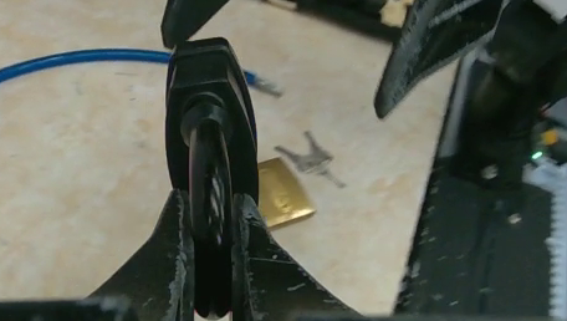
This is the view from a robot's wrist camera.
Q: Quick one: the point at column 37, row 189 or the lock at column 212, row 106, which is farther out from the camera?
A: The point at column 37, row 189, by depth.
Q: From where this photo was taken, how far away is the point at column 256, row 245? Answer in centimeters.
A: Approximately 10.4 cm.
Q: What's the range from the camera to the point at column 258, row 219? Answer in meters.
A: Maybe 0.124 m.
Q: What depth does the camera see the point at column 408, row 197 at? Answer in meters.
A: 0.537 m, roughly.
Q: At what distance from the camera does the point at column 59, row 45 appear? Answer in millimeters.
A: Roughly 576 mm from the viewpoint.
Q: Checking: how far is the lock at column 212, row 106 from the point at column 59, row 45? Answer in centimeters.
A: Estimated: 49.9 cm.
